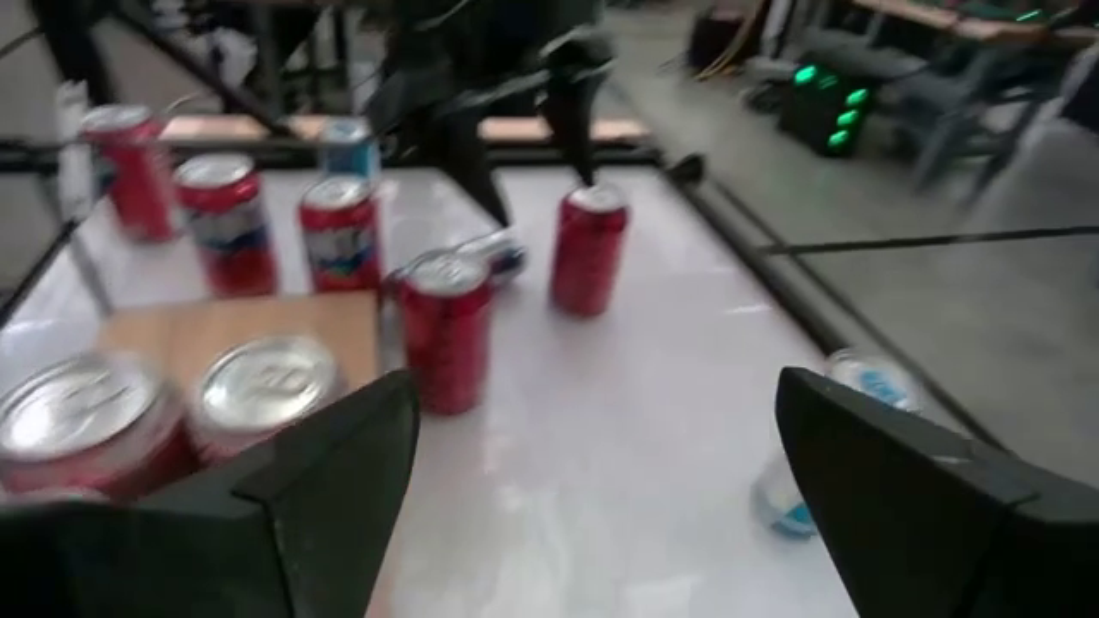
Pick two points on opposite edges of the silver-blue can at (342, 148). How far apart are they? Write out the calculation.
Actual size ≈ 5.0 cm
Opposite edges: (320, 148), (376, 148)
Apparent size = 376 - 320 = 56 px
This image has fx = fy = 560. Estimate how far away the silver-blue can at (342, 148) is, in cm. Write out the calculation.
Distance = focal length × actual size / apparent size = 560 × 5.0 / 56 = 50.0 cm
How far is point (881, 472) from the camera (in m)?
0.080
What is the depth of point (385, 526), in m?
0.089
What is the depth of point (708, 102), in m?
4.269
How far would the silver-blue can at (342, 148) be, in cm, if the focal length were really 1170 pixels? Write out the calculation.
Distance = focal length × actual size / apparent size = 1170 × 5.0 / 56 = 104.5 cm
